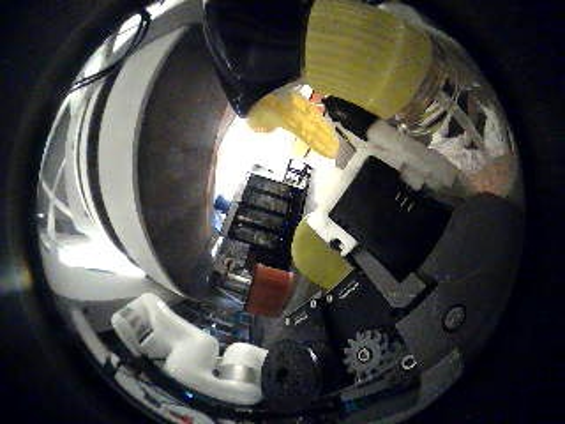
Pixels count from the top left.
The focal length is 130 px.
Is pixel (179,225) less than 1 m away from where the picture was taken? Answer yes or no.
No
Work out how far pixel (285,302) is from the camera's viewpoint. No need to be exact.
2.6 m
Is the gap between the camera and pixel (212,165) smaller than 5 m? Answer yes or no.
Yes
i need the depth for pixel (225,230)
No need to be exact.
3.2 m
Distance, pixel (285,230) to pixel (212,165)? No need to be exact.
2.5 m
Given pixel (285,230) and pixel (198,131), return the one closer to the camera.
Pixel (198,131)
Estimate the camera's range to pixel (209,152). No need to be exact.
2.2 m
